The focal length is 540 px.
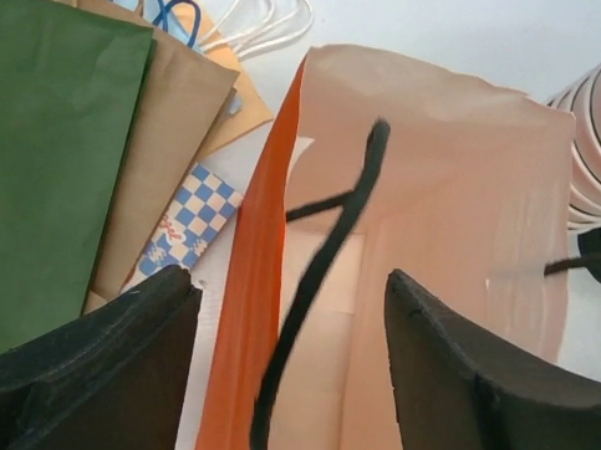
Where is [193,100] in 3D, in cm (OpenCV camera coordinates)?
(-8.0, -9.4, 40.3)

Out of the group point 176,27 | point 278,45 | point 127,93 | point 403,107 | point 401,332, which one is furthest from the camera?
point 278,45

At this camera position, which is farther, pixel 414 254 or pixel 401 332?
pixel 414 254

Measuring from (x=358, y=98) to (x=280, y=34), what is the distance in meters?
0.30

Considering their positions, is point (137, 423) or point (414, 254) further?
point (414, 254)

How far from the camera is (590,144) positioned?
282 mm

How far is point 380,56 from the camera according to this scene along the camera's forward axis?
0.20 metres

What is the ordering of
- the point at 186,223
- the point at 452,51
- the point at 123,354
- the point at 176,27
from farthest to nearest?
the point at 452,51, the point at 176,27, the point at 186,223, the point at 123,354

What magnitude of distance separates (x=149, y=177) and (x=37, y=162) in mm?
75

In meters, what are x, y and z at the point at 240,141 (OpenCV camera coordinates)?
(-0.051, -0.072, 0.462)

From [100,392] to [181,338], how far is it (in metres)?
0.04

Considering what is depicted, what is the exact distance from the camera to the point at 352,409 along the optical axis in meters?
0.43

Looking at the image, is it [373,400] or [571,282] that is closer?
[373,400]

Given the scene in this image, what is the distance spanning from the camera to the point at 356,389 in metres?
0.44

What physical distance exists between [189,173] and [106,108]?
78 mm

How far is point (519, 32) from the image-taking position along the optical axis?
538 mm

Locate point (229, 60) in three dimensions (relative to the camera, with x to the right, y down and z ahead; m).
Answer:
(-0.062, -0.144, 0.468)

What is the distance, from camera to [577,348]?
47.8cm

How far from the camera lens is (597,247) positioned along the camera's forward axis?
475 mm

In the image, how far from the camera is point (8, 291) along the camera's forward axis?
35.6cm

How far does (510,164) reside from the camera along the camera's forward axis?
0.25m

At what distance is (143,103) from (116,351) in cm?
33.7

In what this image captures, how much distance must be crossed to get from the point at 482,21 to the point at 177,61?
1.032 ft
